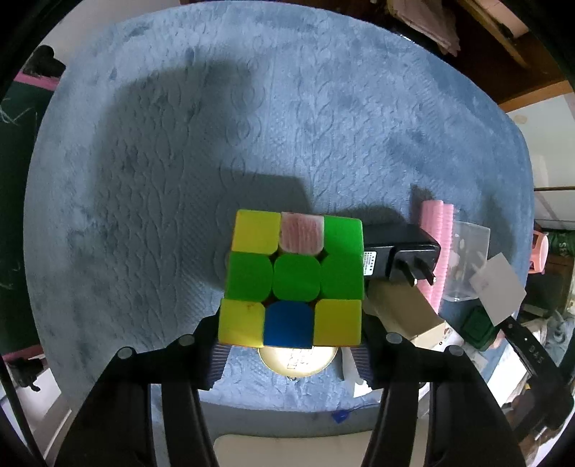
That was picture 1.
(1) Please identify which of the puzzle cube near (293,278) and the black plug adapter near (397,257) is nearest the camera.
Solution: puzzle cube
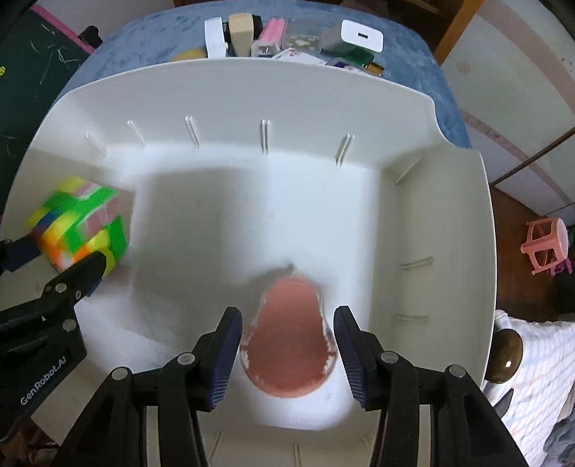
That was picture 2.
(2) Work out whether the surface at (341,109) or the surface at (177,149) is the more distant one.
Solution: surface at (177,149)
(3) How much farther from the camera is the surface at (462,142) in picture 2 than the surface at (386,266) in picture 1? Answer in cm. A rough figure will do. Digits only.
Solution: 9
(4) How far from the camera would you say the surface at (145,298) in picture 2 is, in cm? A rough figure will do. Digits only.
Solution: 15
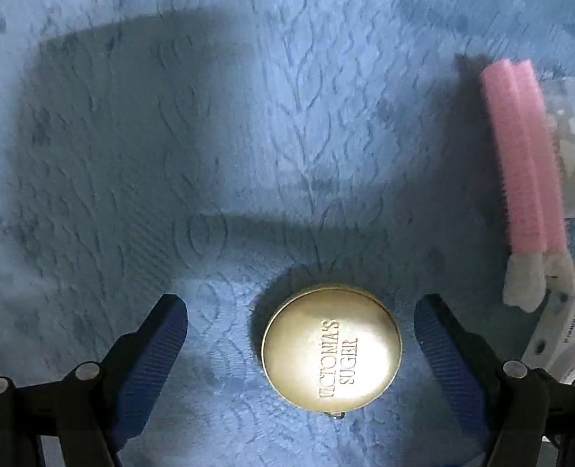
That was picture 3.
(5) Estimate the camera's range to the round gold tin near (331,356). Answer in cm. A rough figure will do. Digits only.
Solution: 12
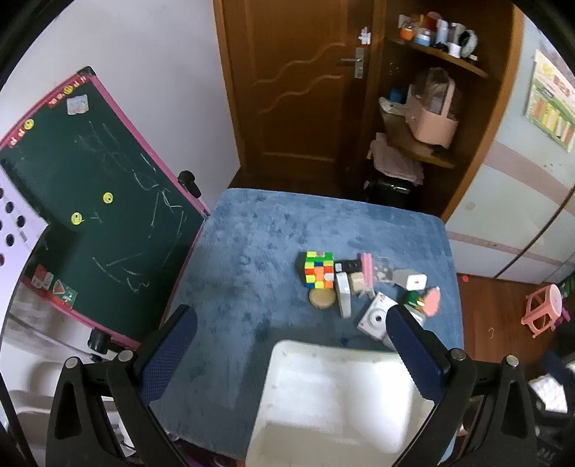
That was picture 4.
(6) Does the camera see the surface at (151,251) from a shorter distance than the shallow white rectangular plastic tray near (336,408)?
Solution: no
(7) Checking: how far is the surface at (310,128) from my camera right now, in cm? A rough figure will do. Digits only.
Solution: 131
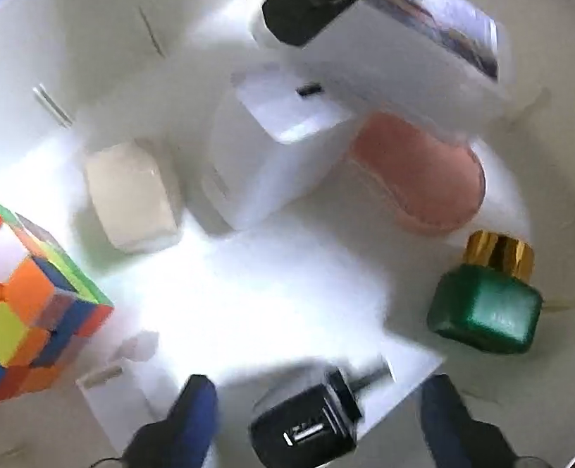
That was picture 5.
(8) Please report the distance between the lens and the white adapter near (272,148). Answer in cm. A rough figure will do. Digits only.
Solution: 13
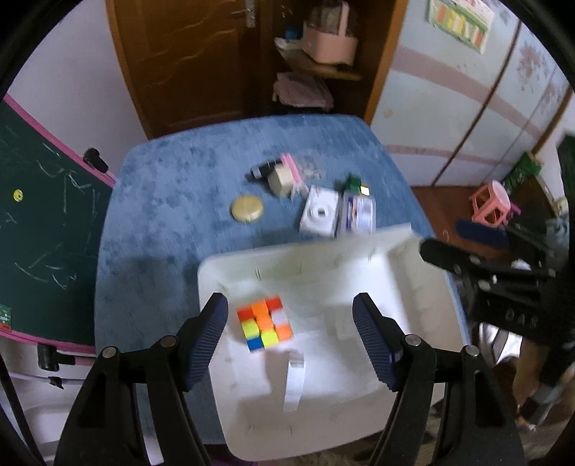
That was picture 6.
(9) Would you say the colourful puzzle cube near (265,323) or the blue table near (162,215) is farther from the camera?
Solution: blue table
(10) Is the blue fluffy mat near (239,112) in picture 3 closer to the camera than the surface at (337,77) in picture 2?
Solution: no
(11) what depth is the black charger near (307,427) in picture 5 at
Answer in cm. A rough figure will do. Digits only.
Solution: 11
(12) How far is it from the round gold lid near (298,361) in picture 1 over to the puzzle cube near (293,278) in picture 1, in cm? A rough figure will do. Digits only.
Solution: 8
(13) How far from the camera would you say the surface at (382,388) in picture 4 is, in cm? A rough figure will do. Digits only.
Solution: 32
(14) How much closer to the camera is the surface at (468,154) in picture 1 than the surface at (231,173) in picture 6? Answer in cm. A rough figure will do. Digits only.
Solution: 26
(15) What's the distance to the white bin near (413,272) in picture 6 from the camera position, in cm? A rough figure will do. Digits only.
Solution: 30
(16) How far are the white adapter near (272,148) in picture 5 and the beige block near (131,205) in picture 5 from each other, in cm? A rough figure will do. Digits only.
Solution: 5
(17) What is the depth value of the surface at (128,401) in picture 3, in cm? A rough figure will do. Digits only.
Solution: 7
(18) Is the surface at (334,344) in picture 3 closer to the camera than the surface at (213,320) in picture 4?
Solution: yes
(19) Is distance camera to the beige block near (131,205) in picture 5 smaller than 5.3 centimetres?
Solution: no
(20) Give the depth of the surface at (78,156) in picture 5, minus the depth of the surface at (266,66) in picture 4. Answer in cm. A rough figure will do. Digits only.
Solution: -83
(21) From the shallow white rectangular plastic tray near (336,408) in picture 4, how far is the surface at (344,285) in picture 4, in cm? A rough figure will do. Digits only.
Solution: 23
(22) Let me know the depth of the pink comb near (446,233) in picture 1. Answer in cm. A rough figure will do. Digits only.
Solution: 12
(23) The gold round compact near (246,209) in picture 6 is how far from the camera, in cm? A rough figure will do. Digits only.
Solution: 35
